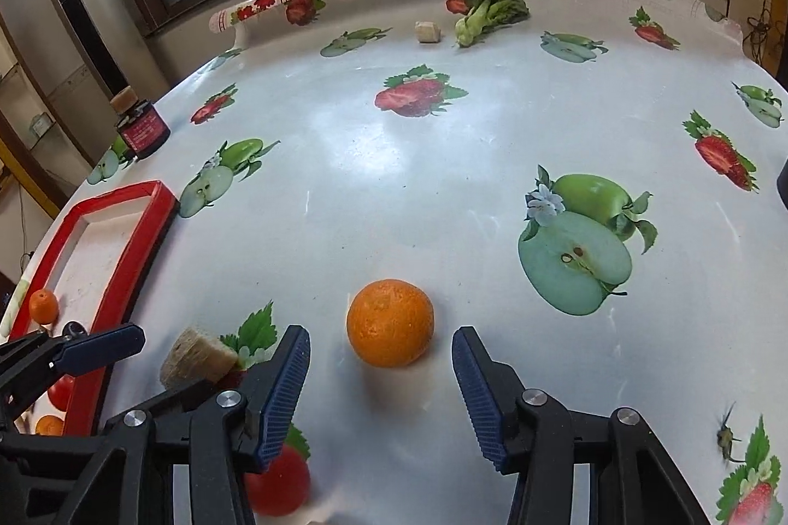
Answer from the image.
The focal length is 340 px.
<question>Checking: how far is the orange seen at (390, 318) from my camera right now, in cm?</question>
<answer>The range from the camera to the orange seen at (390, 318) is 11.9 cm.</answer>
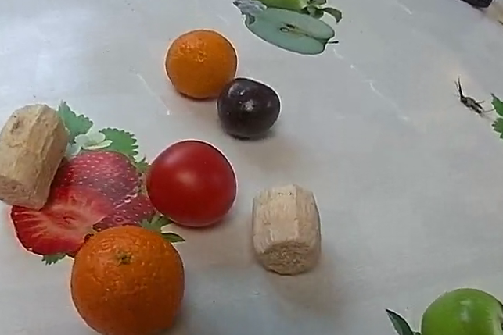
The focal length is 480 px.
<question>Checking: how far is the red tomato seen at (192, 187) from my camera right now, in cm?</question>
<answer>The range from the camera to the red tomato seen at (192, 187) is 16.9 cm.</answer>
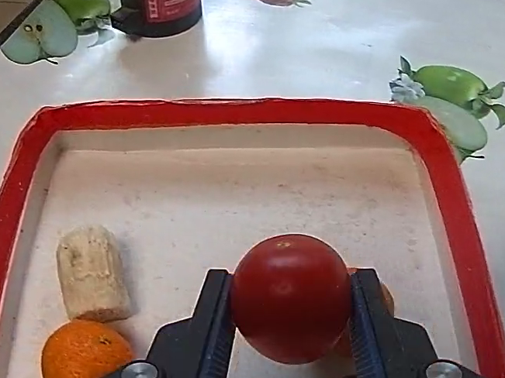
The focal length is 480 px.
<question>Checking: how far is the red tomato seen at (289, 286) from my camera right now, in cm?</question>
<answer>The range from the camera to the red tomato seen at (289, 286) is 10.6 cm.</answer>
